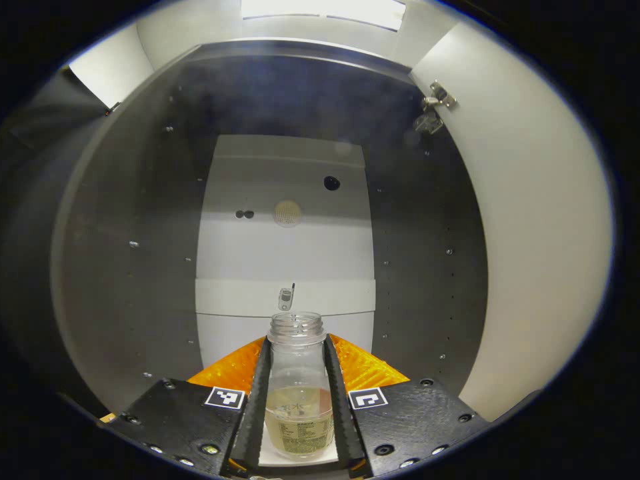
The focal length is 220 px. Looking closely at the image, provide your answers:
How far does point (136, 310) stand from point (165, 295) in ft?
0.227

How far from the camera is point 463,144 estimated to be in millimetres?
178

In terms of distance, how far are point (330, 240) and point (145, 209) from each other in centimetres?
31.3

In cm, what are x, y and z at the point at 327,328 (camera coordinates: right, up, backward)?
(1.6, -18.4, -36.2)

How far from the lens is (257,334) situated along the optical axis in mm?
331

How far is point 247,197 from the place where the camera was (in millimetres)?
382

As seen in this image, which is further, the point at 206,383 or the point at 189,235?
the point at 189,235

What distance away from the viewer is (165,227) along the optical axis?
0.207 meters

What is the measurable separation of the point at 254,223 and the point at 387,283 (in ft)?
0.878

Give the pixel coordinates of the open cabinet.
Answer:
[119,267]

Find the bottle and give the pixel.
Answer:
[297, 393]

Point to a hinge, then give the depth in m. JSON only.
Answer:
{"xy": [429, 114], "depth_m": 0.218}

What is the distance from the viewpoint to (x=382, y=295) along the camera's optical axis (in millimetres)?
370

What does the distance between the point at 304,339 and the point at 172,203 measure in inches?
9.54

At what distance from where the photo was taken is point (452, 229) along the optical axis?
8.61 inches

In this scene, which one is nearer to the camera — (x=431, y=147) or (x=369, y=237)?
(x=431, y=147)

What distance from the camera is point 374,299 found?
39.3 centimetres

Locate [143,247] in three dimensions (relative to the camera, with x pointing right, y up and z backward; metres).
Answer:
(-0.174, -0.008, -0.158)

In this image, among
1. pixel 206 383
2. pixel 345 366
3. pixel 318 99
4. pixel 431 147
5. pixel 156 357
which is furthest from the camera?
pixel 318 99

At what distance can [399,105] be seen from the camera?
27.2cm
